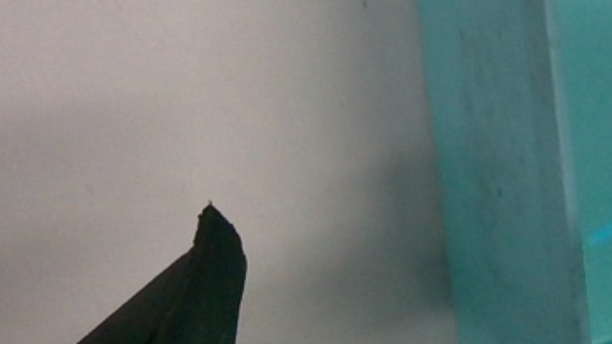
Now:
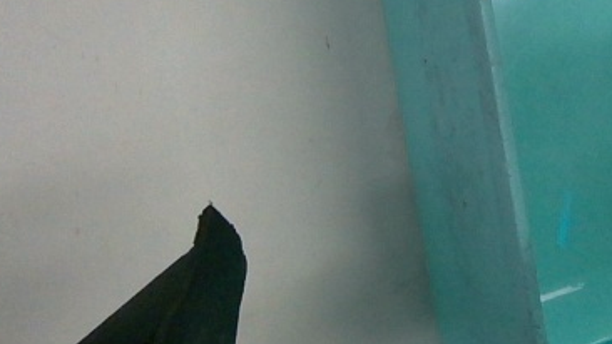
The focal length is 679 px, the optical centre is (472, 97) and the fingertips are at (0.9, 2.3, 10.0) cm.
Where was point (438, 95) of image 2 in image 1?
[475, 71]
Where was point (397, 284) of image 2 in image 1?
[413, 269]
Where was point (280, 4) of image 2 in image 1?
out of view
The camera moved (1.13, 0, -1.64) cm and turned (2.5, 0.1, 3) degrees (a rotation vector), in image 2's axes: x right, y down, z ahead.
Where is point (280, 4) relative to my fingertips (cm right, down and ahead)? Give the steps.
In image 1: out of view, so can't triangulate
Depth ≈ 23.3 cm
Right of the camera = (x - centre x) · depth / focal length = (280 - 472) · 23.3 / 679 = -6.6 cm
Down from the camera = (y - centre y) · depth / focal length = (4 - 97) · 23.3 / 679 = -3.2 cm
Offset = (right, down, depth) - fingertips = (-6.6, -3.2, 23.3) - (0.9, 2.3, 10.0) = (-7.5, -5.5, 13.3) cm
Would the fingertips close on that exact spot? no
